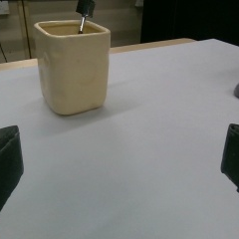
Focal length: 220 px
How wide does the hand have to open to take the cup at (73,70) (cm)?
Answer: 9 centimeters
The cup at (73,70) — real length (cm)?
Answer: 13 centimeters
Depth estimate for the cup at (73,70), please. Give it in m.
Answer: 0.26 meters
